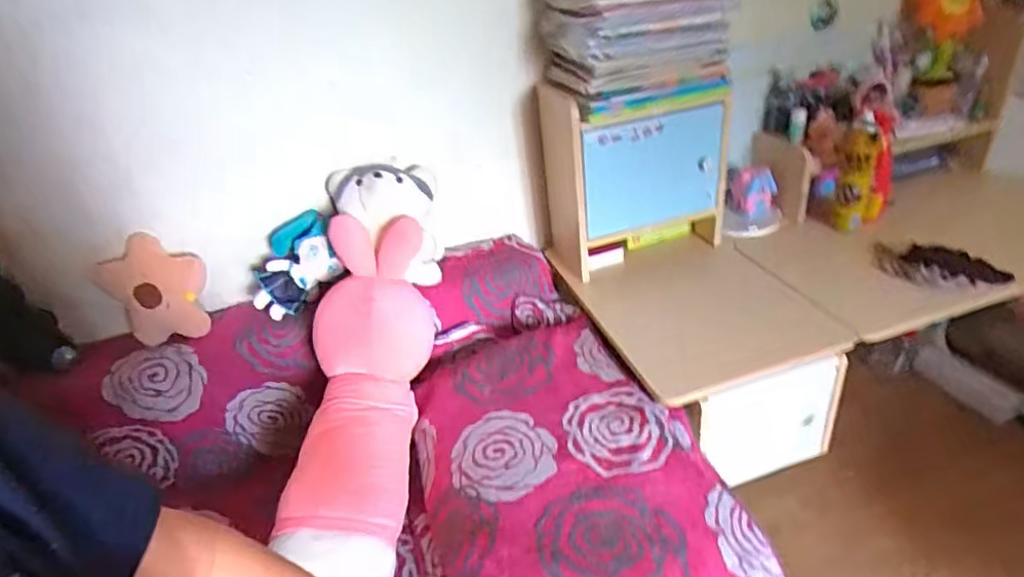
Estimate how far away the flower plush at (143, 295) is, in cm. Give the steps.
Edges: (91, 278), (206, 278)
Actual size ~ 23.4 cm
Size in pixels = 206 - 91 = 115 px
Focal length ~ 580 px
Depth = focal length * actual size / size in pixels = 580 * 23.4 / 115 = 118.0 cm
